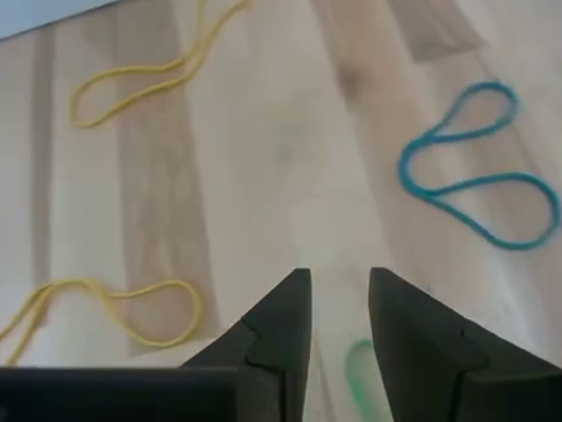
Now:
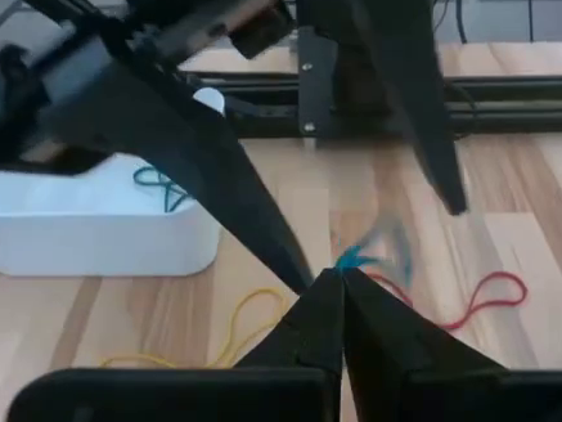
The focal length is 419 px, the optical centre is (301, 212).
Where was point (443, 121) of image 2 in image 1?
moved
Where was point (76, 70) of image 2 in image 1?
moved
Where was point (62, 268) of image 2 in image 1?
[7, 19]
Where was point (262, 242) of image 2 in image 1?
moved
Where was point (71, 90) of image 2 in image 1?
moved
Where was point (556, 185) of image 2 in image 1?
out of view
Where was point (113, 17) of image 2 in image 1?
moved
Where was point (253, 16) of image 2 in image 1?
moved
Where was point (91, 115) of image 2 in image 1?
moved
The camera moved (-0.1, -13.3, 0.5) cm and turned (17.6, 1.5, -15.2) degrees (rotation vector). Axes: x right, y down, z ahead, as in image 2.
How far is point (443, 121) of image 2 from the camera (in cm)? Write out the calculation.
Match in image 1: it moved, so can't triangulate
Estimated depth ≈ 10.3 cm
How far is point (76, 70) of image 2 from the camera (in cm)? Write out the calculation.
Match in image 1: it moved, so can't triangulate
Estimated depth ≈ 10.3 cm
